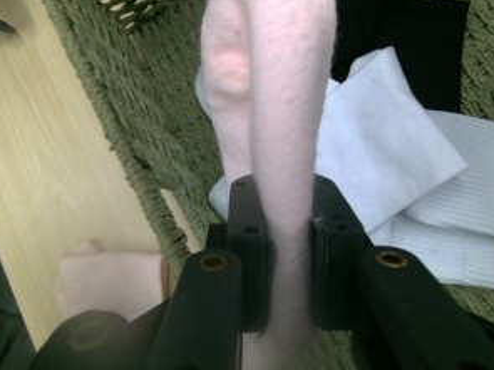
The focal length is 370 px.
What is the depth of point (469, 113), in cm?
22.7
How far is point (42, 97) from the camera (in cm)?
30.3
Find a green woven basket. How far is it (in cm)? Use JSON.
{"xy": [128, 22], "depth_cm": 26.6}
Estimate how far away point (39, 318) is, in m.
0.284
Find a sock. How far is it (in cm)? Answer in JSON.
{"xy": [481, 203], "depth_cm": 20.4}
